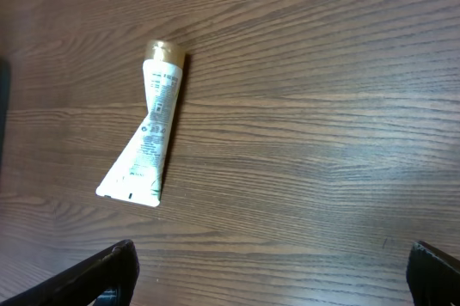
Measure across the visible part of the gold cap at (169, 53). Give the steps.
Real size ≈ 4.7 cm
Opposite edges: (146, 48), (184, 57)
Apparent size = √((184 − 146)² + (57 − 48)²) = 39 px
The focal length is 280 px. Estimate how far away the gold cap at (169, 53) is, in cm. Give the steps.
Distance = focal length × real size / apparent size = 280 × 4.7 / 39 = 33.7 cm
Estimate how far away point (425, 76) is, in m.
0.259
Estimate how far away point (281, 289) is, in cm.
30.7
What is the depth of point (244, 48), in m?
0.340
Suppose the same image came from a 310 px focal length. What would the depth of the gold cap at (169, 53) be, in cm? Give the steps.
Distance = focal length × real size / apparent size = 310 × 4.7 / 39 = 37.4 cm
